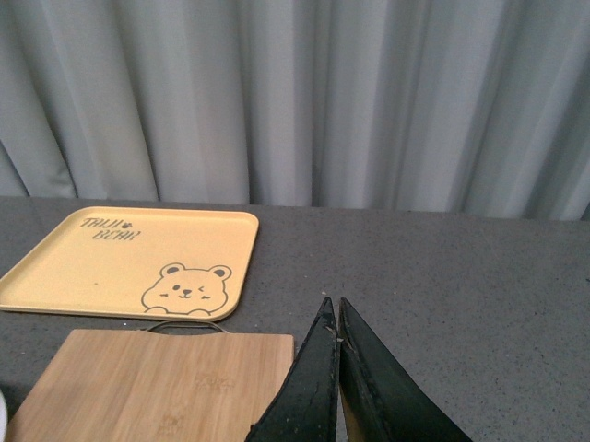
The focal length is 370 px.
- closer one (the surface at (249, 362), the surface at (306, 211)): The surface at (249, 362)
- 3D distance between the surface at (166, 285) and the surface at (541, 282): 49.1cm
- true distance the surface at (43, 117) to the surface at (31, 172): 10.2cm
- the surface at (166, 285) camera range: 46.7cm
